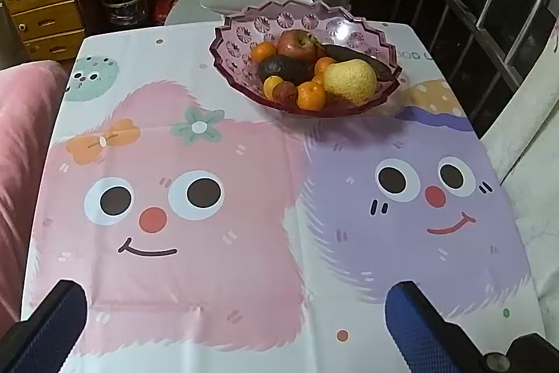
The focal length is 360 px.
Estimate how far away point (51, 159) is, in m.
0.468
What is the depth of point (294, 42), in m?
0.495
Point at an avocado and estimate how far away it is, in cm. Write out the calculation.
Location: (293, 71)
Edge pixels: (257, 66), (312, 73)
Apparent span = sqrt((312 - 257)**2 + (73 - 66)**2) = 55 px
True span ~ 7.9 cm
Depth = focal length * true span / apparent span = 360 * 7.9 / 55 = 51.7 cm
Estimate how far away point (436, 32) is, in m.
0.707
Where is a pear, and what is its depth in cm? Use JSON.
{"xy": [351, 81], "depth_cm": 40.2}
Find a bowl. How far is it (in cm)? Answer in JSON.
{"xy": [261, 23], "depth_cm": 54.5}
